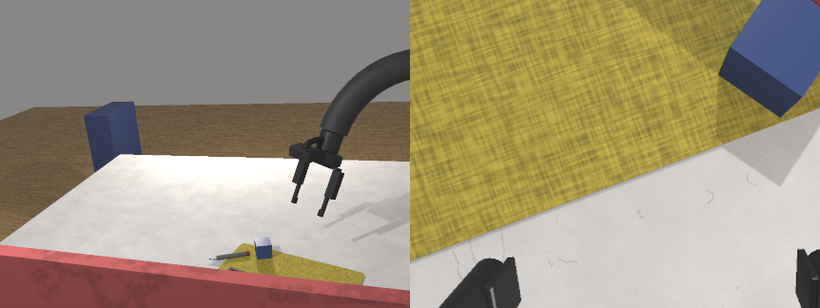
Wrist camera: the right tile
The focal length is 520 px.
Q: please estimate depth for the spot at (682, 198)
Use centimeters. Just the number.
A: 23.8
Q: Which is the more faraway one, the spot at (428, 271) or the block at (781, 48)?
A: spot at (428, 271)
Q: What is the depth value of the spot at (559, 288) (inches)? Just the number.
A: 9.3
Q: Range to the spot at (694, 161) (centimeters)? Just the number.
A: 24.0
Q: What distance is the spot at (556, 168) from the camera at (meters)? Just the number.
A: 0.242
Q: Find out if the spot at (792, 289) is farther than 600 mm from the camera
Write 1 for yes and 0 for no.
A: 0
